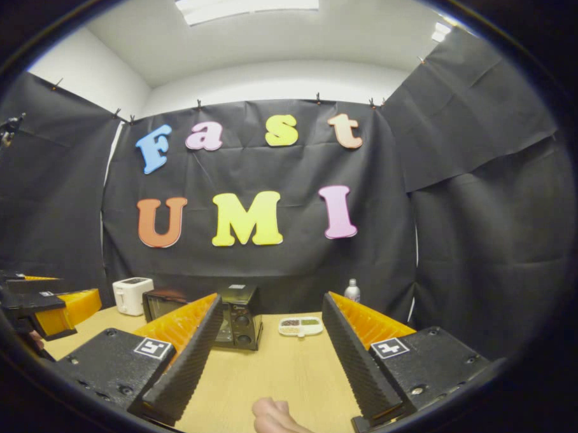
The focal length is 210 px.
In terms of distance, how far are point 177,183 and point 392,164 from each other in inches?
47.58

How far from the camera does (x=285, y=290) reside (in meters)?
0.934

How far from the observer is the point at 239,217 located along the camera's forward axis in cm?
98.2

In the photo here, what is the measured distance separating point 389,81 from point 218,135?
1.906 metres

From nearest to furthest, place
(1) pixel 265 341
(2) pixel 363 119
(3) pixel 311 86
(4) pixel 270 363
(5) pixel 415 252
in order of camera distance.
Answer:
(4) pixel 270 363
(1) pixel 265 341
(5) pixel 415 252
(2) pixel 363 119
(3) pixel 311 86

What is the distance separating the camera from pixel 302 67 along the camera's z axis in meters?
1.506

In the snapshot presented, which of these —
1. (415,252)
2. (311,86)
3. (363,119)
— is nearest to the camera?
(415,252)

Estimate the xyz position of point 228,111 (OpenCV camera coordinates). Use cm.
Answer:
(-35.9, -75.0, 108.0)

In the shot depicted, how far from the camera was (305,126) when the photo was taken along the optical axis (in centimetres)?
109.0

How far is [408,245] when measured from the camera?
0.946 meters

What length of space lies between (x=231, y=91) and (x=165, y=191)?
3.928ft

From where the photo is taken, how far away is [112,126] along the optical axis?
0.889 metres

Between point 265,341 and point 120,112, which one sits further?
point 120,112

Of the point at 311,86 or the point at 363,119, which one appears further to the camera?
the point at 311,86

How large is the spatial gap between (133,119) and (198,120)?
1.820ft

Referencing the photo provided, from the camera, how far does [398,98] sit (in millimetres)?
894

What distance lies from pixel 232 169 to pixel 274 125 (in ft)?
1.273

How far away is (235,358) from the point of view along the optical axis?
424 mm

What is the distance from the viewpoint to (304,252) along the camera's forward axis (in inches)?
38.07

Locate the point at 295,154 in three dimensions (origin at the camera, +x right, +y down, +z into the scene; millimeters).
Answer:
(41, -376, 1051)

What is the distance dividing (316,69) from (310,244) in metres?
1.871

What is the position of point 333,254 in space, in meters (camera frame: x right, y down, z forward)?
(0.225, 0.210, 0.978)

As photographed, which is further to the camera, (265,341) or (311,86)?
(311,86)
